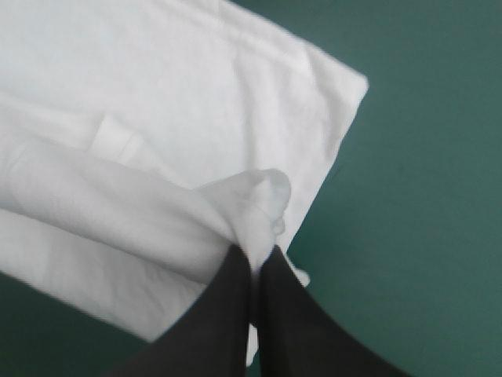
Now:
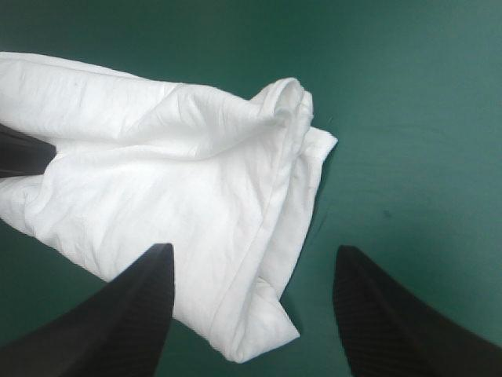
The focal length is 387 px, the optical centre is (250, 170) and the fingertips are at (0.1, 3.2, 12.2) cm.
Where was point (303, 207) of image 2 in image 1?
[324, 155]
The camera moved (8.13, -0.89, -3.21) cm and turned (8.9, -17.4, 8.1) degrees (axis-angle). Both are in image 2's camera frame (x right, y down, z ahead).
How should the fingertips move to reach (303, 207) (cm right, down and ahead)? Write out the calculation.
Match in image 1: (324, 155)
Lens distortion: small
Corrected for the turn = (324, 155) rotated by (-8.9, 17.4, -8.1) degrees = (459, 197)
Parallax in x = 459 - 303 = 156 px
Pixels from centre = 459 - 250 = 209 px
Depth = (focal length * move right - pixels from centre * move ahead) / parallax = (387 * 8.13 - 209 * (-3.21)) / 156 = (3146.31 - (-670.89)) / 156 = 3817.2 / 156 = 24.5 cm
Right of the camera = (x - centre x) * depth / focal length = (303 - 250) * 24.5 / 387 = 3.4 cm
Down from the camera = (y - centre y) * depth / focal length = (207 - 170) * 24.5 / 387 = 2.3 cm
Offset = (right, down, depth) - fingertips = (3.4, 2.3, 24.5) - (0.1, 3.2, 12.2) = (3.3, -0.9, 12.3) cm
Between the fingers? no
